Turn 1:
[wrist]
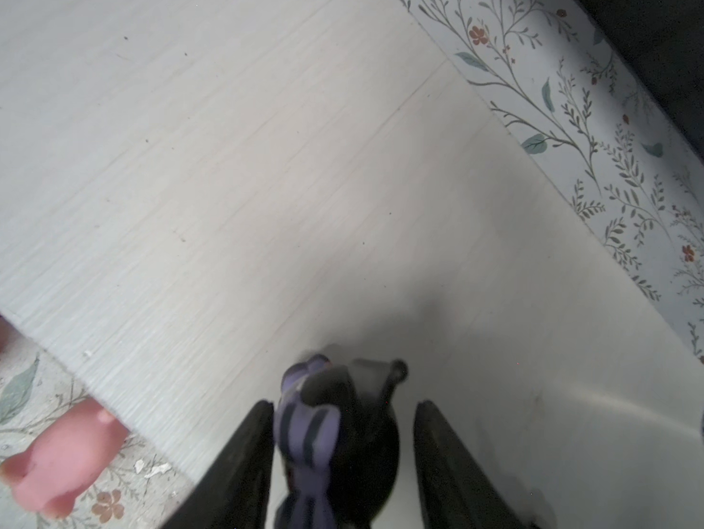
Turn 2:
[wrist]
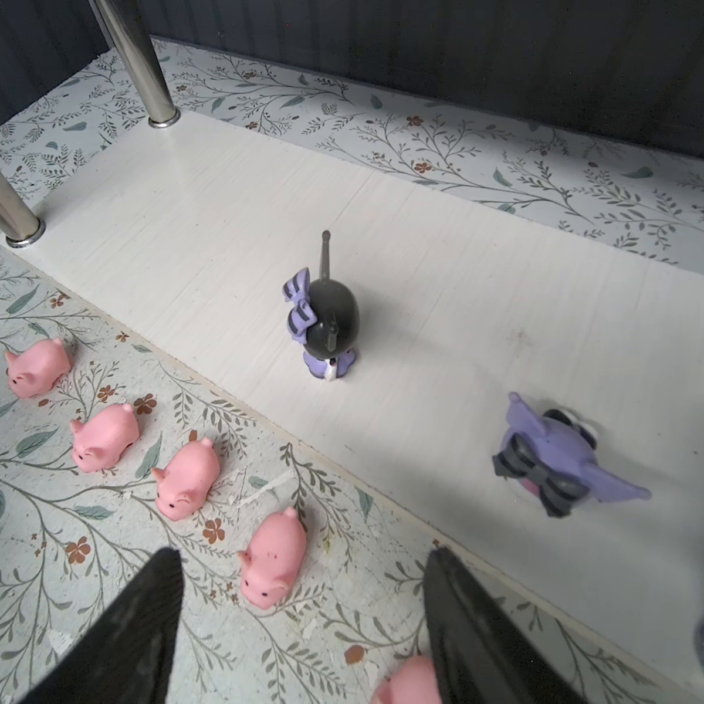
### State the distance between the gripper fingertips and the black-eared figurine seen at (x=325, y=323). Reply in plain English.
From the end effector fingertips to the black-eared figurine seen at (x=325, y=323) it is 10.1 centimetres.

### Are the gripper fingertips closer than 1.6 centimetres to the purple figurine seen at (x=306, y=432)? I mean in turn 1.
nope

